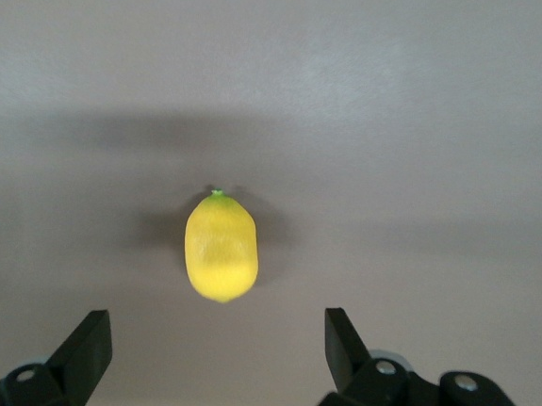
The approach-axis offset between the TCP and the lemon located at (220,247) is 0.113 m.
